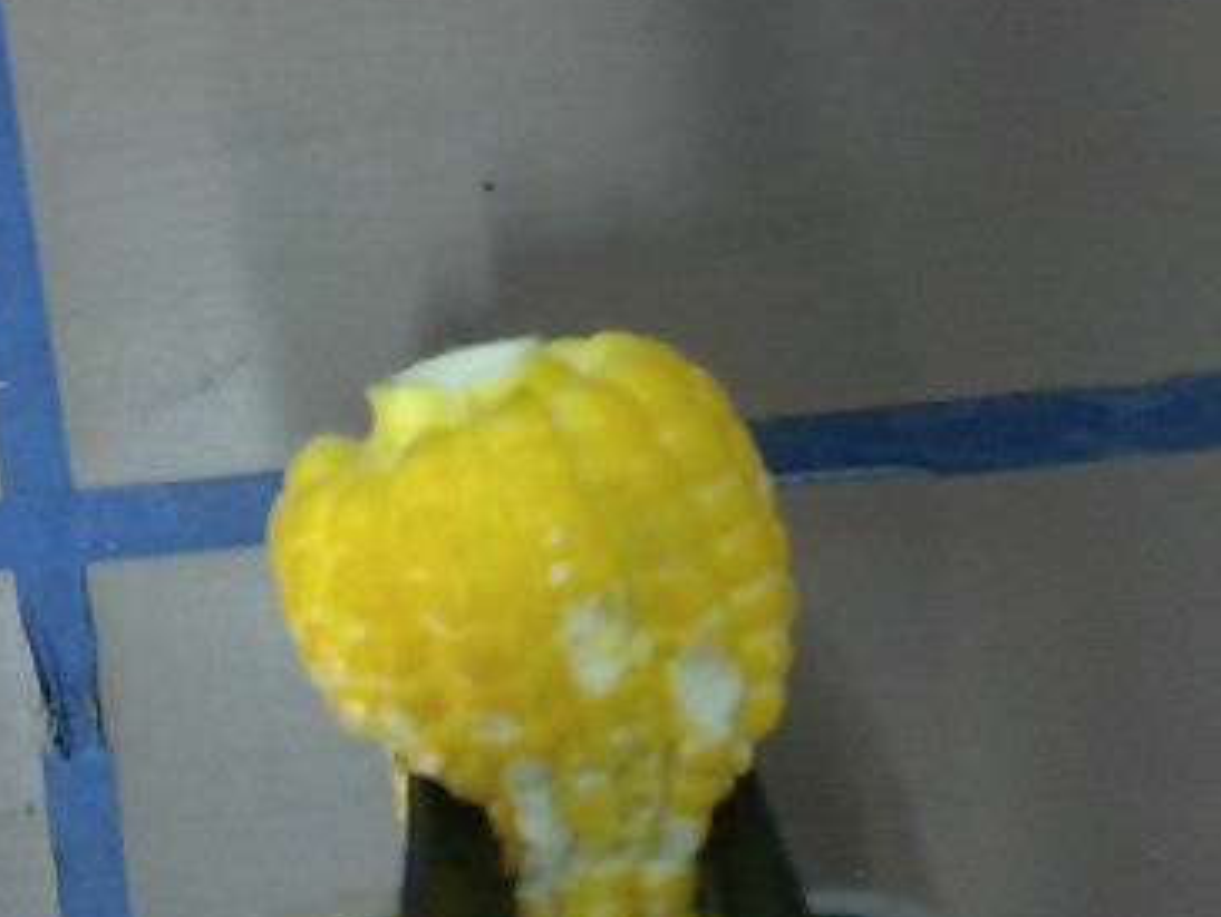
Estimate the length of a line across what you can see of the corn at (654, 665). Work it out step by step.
Real size ≈ 3.7 cm
Edges: (435, 779), (792, 595)
Apparent size = √((792 − 435)² + (779 − 595)²) = 402 px
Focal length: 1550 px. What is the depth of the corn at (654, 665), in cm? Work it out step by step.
Distance = focal length × real size / apparent size = 1550 × 3.7 / 402 = 14.3 cm
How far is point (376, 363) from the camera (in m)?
0.20
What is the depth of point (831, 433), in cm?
20.3
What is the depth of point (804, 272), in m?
0.20
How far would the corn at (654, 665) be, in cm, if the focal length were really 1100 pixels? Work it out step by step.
Distance = focal length × real size / apparent size = 1100 × 3.7 / 402 = 10.1 cm
